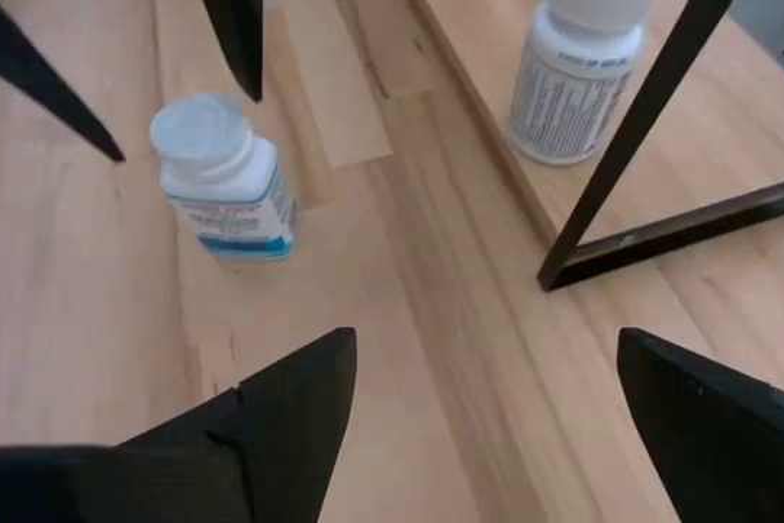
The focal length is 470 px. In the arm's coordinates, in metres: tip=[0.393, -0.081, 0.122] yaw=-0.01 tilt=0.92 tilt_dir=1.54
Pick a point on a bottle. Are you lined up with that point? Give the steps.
Bottle: pixel (219, 173)
Going straight down, the gripper lands at: (461, 451)
Error right in the image ≈ -0.107 m
Error up in the image ≈ 0.097 m
Image right, in the arm's axes = (cos(yaw), sin(yaw)) = (cos(-0.01), sin(-0.01)) = (1.000, -0.010)
Image up, in the arm's axes = (-sin(yaw), cos(yaw)) = (0.010, 1.000)
Move = error right × image right + error up × image up = -0.107 × (1.000, -0.010) + 0.097 × (0.010, 1.000) = (-0.106, 0.098) m
Target = tip + move = (0.393, -0.081) + (-0.106, 0.098) = (0.287, 0.017) m
Distance to move = √((-0.106)² + 0.098²) = 0.144 m
Lined up (within 0.02 m)? 0.144 ≥ 0.02, so no
